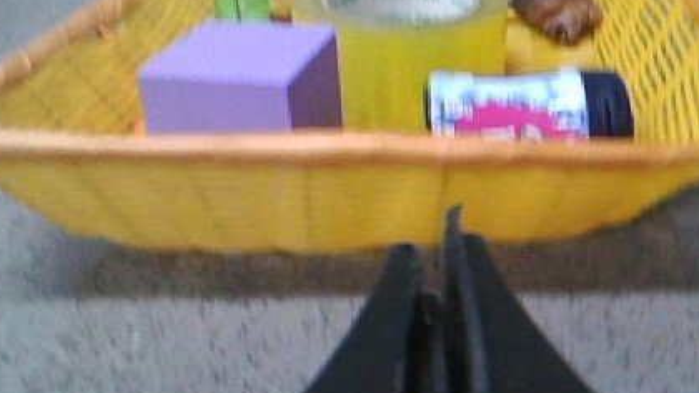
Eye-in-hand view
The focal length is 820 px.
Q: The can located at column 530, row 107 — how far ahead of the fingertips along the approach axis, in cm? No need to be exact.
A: 19 cm
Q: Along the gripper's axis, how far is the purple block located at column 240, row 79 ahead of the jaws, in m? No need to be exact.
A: 0.18 m
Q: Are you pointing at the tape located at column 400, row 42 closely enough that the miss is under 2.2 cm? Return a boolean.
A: False
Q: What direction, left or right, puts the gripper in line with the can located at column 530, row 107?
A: Right
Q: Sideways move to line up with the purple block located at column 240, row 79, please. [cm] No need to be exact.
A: 7 cm to the left
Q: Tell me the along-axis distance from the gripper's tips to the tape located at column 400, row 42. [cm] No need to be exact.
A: 25 cm
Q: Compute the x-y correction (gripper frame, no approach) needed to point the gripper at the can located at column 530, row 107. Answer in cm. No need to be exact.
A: 4 cm to the right, then 5 cm down
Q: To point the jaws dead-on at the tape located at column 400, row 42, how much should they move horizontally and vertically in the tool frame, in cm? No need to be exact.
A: 2 cm to the left, then 4 cm down
